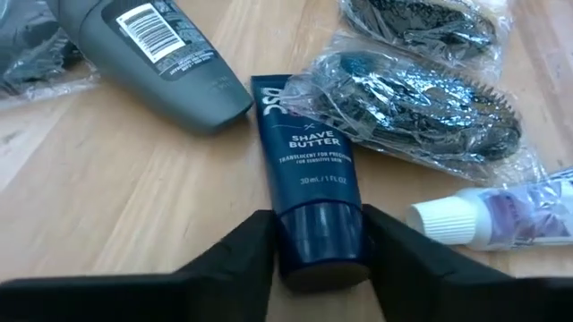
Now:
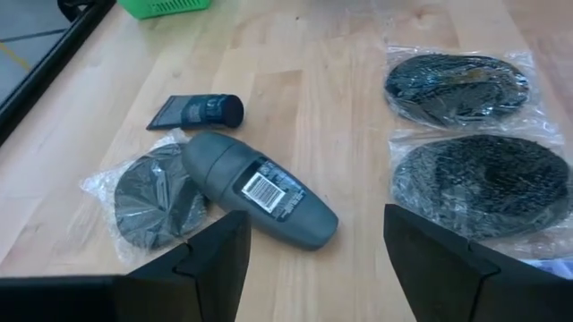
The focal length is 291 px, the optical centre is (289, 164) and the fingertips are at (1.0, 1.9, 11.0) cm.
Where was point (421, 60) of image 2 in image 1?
out of view
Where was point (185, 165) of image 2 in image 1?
out of view
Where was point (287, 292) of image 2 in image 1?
[154, 185]
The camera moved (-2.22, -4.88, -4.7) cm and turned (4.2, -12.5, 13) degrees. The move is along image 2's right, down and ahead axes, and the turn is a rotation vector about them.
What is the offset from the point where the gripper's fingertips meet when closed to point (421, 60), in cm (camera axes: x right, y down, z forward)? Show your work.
In image 1: out of view, so can't triangulate
Depth ≈ 23.8 cm
Right of the camera = (x - centre x) · depth / focal length = (421 - 289) · 23.8 / 291 = 10.8 cm
Down from the camera = (y - centre y) · depth / focal length = (60 - 164) · 23.8 / 291 = -8.5 cm
Offset = (right, down, depth) - fingertips = (10.8, -8.5, 23.8) - (1.0, 1.9, 11.0) = (9.8, -10.4, 12.8) cm
Between the fingers? no
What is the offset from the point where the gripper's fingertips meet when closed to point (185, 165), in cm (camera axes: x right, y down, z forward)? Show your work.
In image 1: out of view, so can't triangulate
Depth ≈ 19.9 cm
Right of the camera = (x - centre x) · depth / focal length = (185 - 289) · 19.9 / 291 = -7.1 cm
Down from the camera = (y - centre y) · depth / focal length = (165 - 164) · 19.9 / 291 = 0.1 cm
Offset = (right, down, depth) - fingertips = (-7.1, 0.1, 19.9) - (1.0, 1.9, 11.0) = (-8.1, -1.8, 8.9) cm
Between the fingers? no
